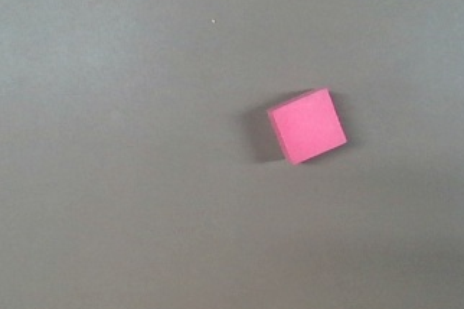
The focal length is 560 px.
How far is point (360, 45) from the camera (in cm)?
59.7
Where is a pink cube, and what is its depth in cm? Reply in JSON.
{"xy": [306, 123], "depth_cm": 56.4}
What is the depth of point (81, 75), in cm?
61.1
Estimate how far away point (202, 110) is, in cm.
61.4
